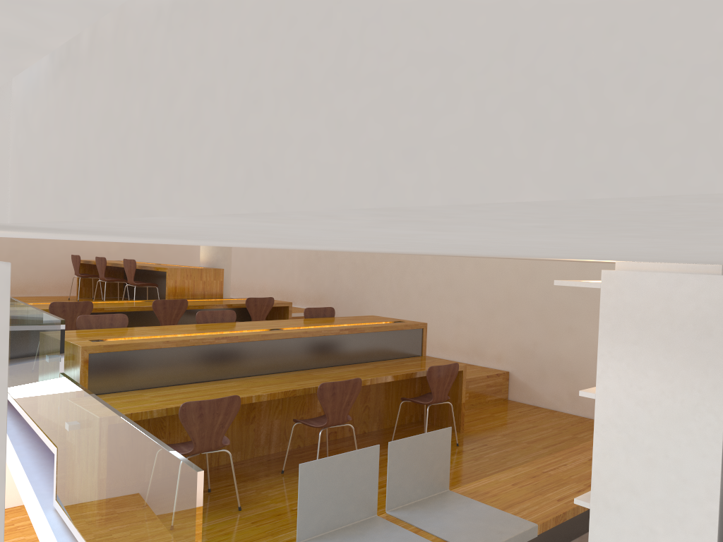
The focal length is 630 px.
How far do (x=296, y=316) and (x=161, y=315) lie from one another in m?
2.71

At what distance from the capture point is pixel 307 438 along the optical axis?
5.00 m

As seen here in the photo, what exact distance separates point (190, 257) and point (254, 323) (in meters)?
6.76

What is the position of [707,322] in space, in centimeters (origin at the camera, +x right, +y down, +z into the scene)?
(90, 13, 163)

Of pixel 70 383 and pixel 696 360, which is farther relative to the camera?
pixel 70 383

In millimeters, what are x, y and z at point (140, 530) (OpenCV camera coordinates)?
(-916, 1077, 2599)

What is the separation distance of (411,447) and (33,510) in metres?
2.60

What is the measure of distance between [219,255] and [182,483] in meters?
6.42

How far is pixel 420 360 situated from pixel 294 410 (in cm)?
133

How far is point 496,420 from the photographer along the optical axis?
237 inches

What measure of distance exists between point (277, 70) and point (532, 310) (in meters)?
6.83

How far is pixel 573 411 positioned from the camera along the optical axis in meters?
6.38

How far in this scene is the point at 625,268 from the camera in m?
1.81

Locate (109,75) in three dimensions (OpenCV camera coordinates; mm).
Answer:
(-121, -94, 300)

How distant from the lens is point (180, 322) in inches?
300

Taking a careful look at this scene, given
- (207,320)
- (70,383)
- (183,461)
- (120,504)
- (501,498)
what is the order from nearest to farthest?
(183,461)
(120,504)
(501,498)
(70,383)
(207,320)

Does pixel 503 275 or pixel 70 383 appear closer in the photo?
pixel 70 383

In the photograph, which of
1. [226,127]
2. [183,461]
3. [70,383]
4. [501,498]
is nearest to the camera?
[226,127]

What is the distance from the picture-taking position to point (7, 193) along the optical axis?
1.41 ft

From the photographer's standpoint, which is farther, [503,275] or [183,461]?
[503,275]

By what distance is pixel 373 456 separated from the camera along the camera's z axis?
112 inches

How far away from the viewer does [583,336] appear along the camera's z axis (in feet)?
20.7

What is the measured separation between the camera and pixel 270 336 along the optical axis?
475 centimetres
